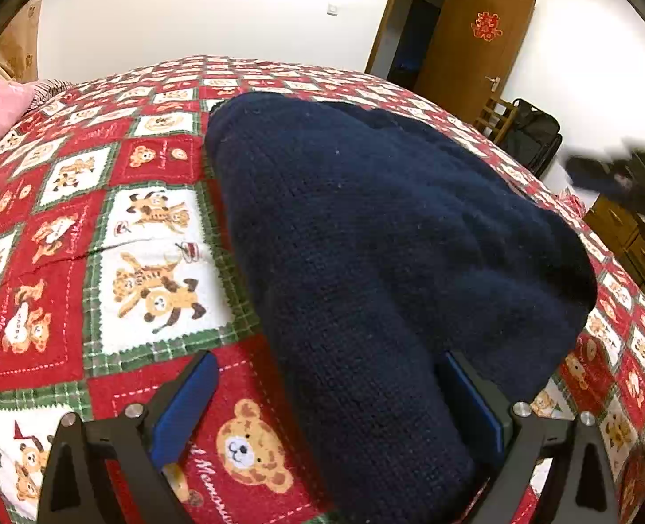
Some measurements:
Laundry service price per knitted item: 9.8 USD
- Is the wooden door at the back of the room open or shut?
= Open
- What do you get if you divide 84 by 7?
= Dividing 84 by 7 gives 12.
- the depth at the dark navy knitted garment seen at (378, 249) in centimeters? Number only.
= 10.8
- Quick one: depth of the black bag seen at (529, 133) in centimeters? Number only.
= 142.3
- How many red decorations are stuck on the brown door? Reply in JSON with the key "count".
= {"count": 1}
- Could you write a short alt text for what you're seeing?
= A robot's gripper reaches over a dark knitted item lying on a red bed cover patterned with teddy bears.
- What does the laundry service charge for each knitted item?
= The laundry service charges 9.8 USD per knitted item.
